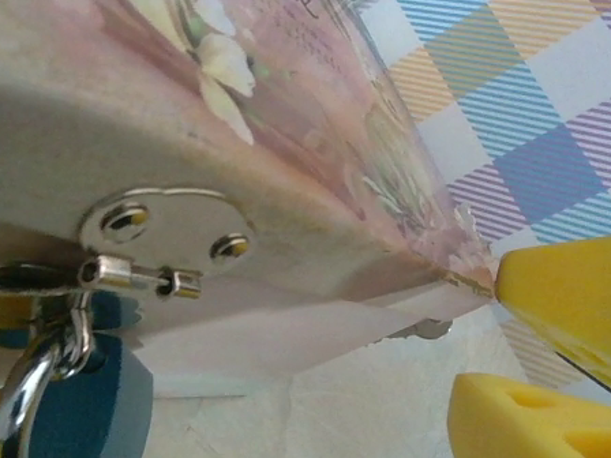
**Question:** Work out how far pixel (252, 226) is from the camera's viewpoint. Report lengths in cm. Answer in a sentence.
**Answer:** Pixel (252, 226) sits 6.1 centimetres from the camera.

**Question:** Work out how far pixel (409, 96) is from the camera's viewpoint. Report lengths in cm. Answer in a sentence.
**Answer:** Pixel (409, 96) sits 70.5 centimetres from the camera.

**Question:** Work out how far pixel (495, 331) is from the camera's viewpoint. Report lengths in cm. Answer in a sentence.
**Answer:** Pixel (495, 331) sits 56.9 centimetres from the camera.

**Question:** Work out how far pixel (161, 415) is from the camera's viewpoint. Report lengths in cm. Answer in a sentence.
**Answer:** Pixel (161, 415) sits 14.3 centimetres from the camera.

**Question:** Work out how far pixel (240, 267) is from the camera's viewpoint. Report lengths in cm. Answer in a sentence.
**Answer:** Pixel (240, 267) sits 7.0 centimetres from the camera.

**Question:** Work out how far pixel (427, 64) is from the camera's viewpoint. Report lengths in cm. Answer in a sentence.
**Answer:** Pixel (427, 64) sits 69.6 centimetres from the camera.

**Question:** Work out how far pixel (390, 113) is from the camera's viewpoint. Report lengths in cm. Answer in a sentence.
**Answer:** The distance between the lens and pixel (390, 113) is 14.5 centimetres.

